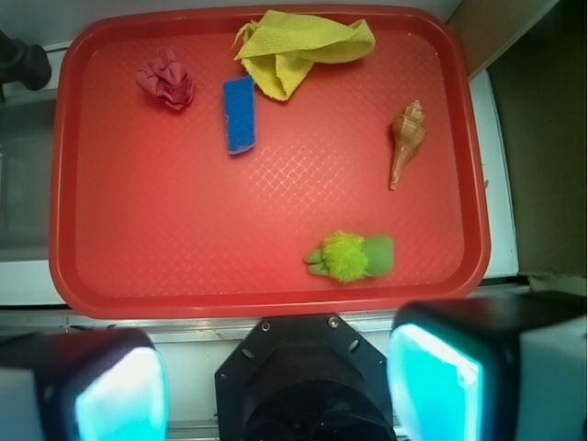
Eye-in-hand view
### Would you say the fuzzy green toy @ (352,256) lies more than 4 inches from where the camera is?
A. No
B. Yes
B

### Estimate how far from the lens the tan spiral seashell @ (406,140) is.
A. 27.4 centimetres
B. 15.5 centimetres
A

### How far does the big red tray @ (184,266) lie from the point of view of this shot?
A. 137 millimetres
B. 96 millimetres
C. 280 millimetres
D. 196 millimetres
C

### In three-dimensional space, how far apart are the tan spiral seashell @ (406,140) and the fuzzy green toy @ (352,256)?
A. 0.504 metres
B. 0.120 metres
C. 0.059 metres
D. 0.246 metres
B

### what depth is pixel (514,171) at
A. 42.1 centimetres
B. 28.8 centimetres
B

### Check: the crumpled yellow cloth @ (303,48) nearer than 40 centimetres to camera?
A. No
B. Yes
B

